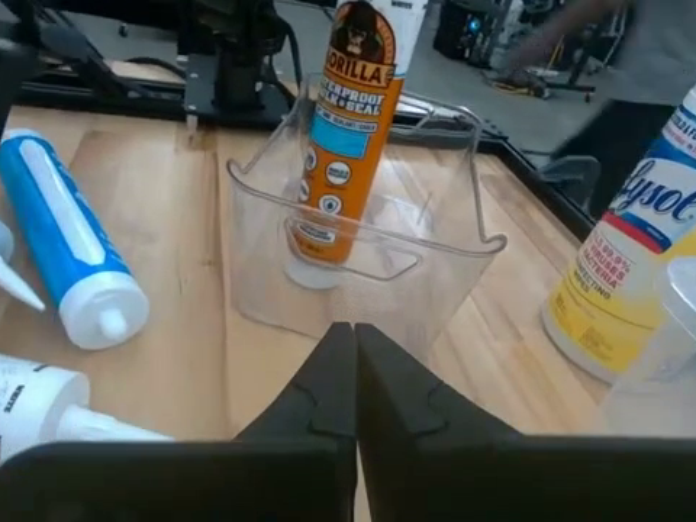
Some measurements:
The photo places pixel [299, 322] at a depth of 12.5 in.
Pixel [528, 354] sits 14.5 in from the camera.
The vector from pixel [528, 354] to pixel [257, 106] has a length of 15.9 in.
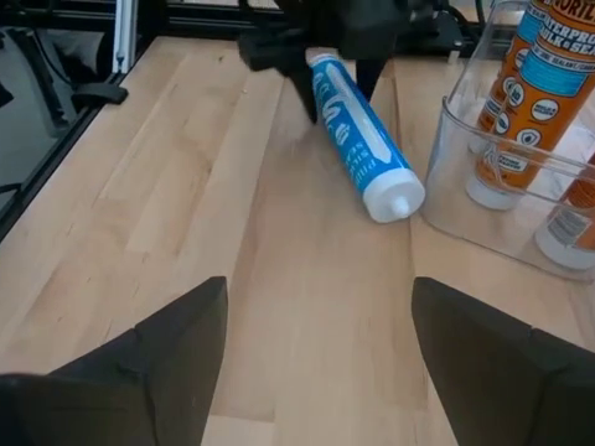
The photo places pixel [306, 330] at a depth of 10.9 in.
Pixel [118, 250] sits 12.5 in from the camera.
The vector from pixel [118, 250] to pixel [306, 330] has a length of 6.4 in.
